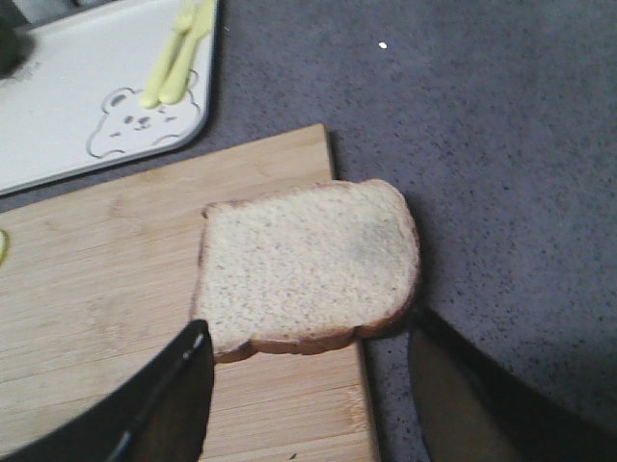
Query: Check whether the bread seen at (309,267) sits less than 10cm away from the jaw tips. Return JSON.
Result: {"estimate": false}
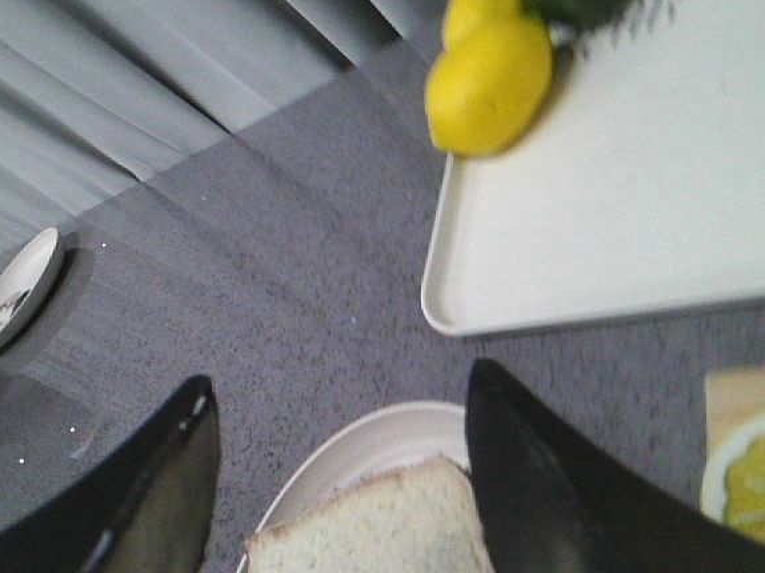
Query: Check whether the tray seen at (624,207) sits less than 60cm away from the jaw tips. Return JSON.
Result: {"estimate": true}
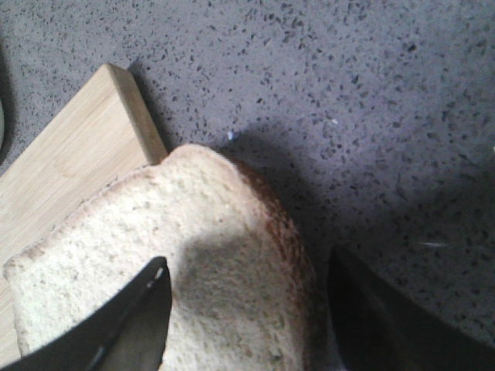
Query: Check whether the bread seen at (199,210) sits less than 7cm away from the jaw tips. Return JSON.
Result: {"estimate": true}
